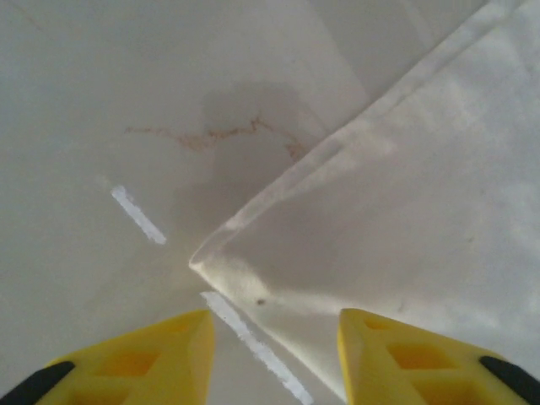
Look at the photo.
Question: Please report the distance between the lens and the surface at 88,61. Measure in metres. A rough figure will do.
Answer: 0.09 m

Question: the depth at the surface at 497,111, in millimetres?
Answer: 104 mm

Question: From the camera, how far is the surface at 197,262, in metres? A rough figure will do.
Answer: 0.11 m

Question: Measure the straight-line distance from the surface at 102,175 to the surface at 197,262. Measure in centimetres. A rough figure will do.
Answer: 4 cm

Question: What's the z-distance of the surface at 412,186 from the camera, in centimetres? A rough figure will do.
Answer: 11 cm

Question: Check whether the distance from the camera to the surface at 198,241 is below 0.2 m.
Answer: yes

